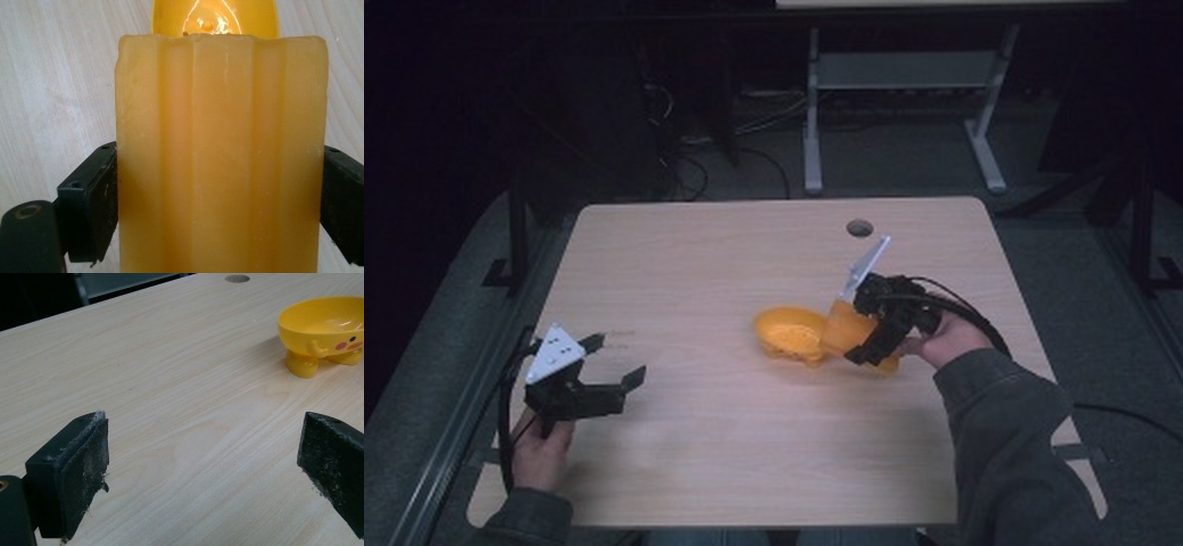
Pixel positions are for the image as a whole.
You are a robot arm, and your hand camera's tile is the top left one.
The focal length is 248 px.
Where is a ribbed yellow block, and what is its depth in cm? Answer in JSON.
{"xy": [221, 154], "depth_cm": 7.5}
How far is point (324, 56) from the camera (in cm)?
7.6
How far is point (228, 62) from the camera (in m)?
0.072
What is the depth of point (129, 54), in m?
0.076
